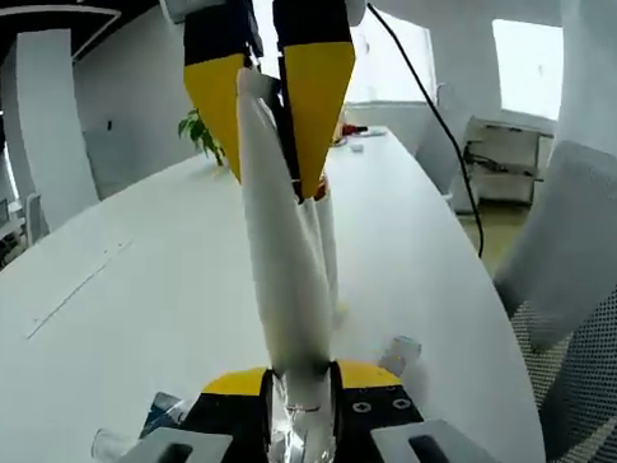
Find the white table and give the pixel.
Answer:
(125, 330)

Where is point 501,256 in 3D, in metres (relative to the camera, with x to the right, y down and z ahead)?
(1.388, 0.164, 1.560)

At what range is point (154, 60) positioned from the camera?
2172mm

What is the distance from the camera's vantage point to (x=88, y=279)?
335 mm

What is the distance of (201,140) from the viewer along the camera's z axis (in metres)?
0.929

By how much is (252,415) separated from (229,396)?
13 millimetres

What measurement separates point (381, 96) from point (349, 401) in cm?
244.2

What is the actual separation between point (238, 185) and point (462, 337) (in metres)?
0.628

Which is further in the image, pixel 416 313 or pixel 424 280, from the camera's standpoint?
pixel 424 280

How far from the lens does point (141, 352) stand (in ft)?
0.673

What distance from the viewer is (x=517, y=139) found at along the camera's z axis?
5.840 ft

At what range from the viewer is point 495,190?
6.734 ft

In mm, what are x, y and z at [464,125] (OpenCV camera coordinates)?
(614, -416, 866)

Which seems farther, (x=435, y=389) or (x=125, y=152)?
(x=125, y=152)

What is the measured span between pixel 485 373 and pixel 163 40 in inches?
132.39

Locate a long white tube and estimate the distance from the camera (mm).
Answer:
(280, 253), 78 mm

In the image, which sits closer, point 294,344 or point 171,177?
point 294,344

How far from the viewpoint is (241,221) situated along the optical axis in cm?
46.2

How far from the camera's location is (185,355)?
205 millimetres
